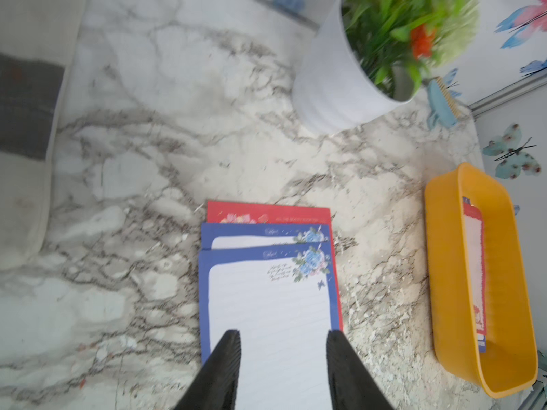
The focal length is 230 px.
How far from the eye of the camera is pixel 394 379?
1.052ft

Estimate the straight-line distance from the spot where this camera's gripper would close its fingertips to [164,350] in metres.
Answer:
0.156

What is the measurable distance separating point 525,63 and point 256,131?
0.705m

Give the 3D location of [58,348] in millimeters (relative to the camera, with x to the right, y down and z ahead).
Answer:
(-154, 96, 168)

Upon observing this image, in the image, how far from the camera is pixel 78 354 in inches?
6.80

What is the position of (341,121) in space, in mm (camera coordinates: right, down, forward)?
(82, -93, 274)

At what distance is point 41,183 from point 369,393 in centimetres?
23.7

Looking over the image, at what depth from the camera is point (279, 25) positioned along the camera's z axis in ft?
1.087

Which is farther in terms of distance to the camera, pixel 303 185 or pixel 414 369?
pixel 414 369

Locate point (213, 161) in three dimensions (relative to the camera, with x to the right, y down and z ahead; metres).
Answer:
(-0.064, -0.043, 0.248)

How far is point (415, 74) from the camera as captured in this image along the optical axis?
20.7 cm

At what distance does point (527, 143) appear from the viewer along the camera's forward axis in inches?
24.07

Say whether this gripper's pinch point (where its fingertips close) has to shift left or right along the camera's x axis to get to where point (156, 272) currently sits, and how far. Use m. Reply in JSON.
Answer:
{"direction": "left", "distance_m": 0.106}

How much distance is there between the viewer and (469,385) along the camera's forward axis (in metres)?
0.409

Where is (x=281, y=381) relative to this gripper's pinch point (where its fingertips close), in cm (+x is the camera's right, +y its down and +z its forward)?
(0.5, 12.1, 14.4)

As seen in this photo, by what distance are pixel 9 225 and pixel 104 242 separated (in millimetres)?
54

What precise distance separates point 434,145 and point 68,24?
1.994 ft

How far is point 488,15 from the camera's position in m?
0.408

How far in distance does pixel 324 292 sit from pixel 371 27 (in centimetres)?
26.4

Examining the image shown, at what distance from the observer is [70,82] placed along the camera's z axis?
200 millimetres

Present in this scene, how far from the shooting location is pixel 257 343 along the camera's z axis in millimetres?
233

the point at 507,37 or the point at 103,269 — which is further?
the point at 507,37

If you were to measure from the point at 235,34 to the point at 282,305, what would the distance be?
0.312 m

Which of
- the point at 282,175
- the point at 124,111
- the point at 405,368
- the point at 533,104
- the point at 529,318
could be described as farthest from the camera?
the point at 533,104

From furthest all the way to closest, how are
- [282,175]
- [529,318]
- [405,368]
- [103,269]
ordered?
[529,318] > [405,368] > [282,175] > [103,269]

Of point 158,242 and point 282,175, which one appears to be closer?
point 158,242

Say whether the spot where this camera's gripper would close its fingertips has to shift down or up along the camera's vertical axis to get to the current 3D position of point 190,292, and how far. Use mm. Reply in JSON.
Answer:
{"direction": "down", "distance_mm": 24}
